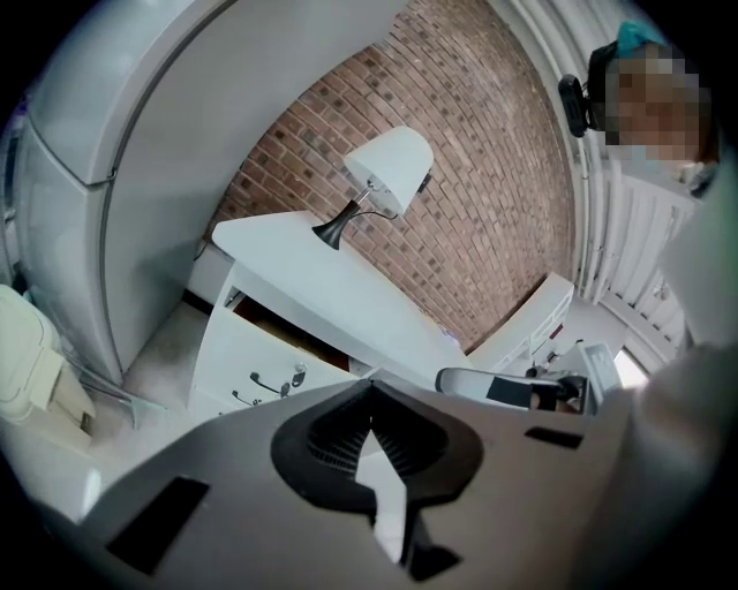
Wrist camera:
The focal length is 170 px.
**Question:** Can you tell how far the white lamp @ (386, 169) is from the camera in cm?
**Answer:** about 34 centimeters

**Question:** Tell me the distance between the camera and the spot at (374, 322). In cm, please.
**Answer:** about 32 centimeters

**Question:** The spot at (369, 255) and the white lamp @ (386, 169): distance in cm?
**Answer:** about 53 centimeters

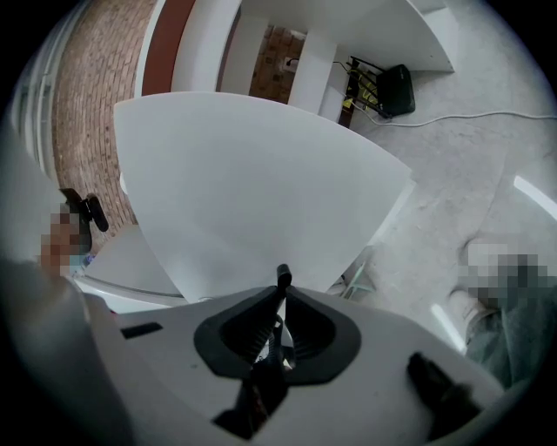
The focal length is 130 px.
**Question:** Can you tell how far the spot at (378, 259) is from the camera in cm?
**Answer:** about 50 centimeters

**Question:** Tell me the distance between the camera and the spot at (349, 127). In cm, please.
**Answer:** about 68 centimeters

**Question:** The spot at (384, 138) and the spot at (296, 102): distance in cm?
**Answer:** about 44 centimeters

